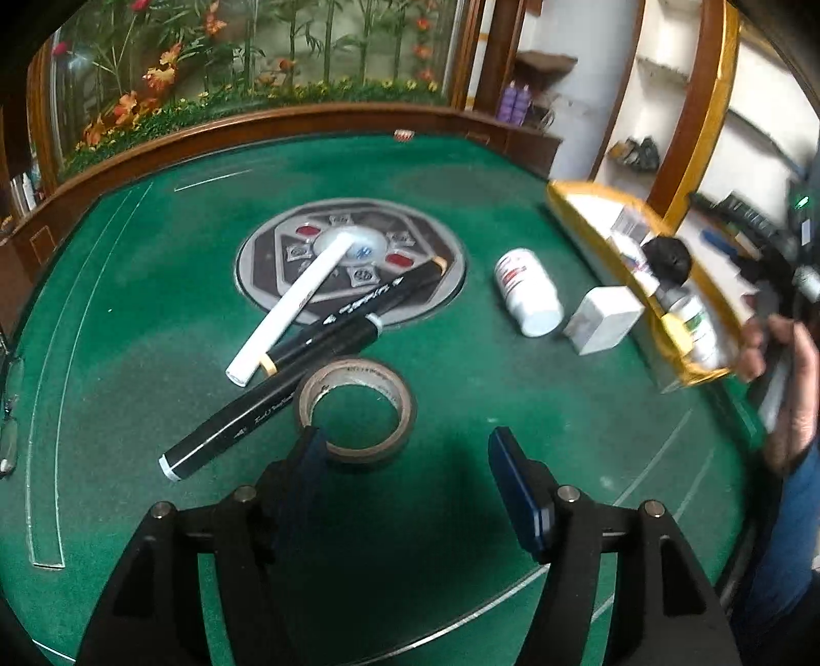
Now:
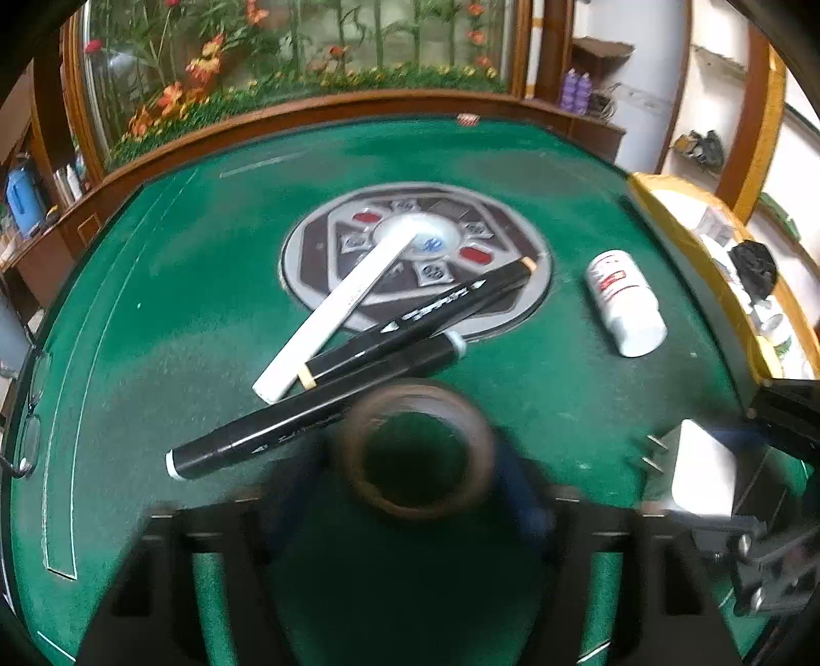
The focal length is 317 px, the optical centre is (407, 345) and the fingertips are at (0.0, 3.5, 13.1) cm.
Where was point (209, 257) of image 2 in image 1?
[171, 267]
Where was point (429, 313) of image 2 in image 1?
[359, 307]
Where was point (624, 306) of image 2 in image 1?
[524, 294]
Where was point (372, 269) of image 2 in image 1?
[316, 274]
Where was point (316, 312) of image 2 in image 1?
[272, 312]
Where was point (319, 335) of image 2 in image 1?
[276, 330]
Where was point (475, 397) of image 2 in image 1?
[398, 368]
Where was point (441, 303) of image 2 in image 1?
[368, 298]
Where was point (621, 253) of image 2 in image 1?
[525, 251]
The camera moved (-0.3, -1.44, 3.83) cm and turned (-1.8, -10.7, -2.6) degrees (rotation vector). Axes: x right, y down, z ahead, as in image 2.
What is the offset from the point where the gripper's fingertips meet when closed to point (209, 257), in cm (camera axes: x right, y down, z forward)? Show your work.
Match in image 1: (171, 267)
Lens distortion: too large to triangulate
Depth ≈ 20.6 cm
Right of the camera ≈ -15.5 cm
Down from the camera ≈ -6.9 cm
Offset = (right, down, depth) - fingertips = (-15.5, -6.9, 20.6) - (0.0, 3.5, 13.1) = (-15.5, -10.4, 7.5) cm
Would closing now pinch that exact spot? no
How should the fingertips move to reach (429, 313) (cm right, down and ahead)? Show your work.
Match in image 1: (359, 307)
Lens distortion: small
Corrected for the turn = (359, 307) rotated by (1.8, 10.7, 2.6) degrees = (420, 296)
Parallax in y = 296 - 313 = -17 px
Pixels from centre = 296 - 345 = -49 px
Depth = (focal length × move down - pixels from centre × move ahead) / parallax = (317 × (-1.44) - (-49) × 3.83) / (-17) = (-456.48 - (-187.67)) / (-17) = -268.81 / (-17) = 15.8 cm
Right of the camera = (x - centre x) × depth / focal length = (429 - 407) × 15.8 / 317 = 1.1 cm
Down from the camera = (y - centre y) × depth / focal length = (313 - 345) × 15.8 / 317 = -1.6 cm
Offset = (right, down, depth) - fingertips = (1.1, -1.6, 15.8) - (0.0, 3.5, 13.1) = (1.1, -5.1, 2.7) cm
Would closing now pinch that exact spot? no
